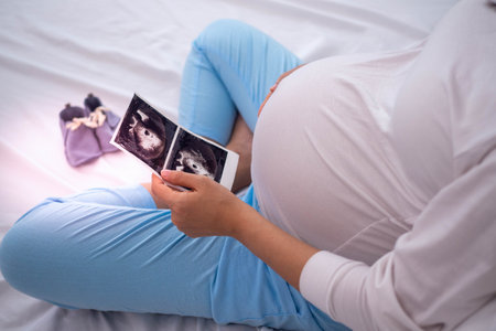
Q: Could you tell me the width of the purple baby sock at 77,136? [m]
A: It measures about 0.050 m.
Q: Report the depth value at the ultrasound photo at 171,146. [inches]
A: About 25.1 in.
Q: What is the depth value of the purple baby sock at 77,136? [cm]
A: Looks like 83.6 cm.
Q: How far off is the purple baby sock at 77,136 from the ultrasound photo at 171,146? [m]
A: 0.268 m or so.
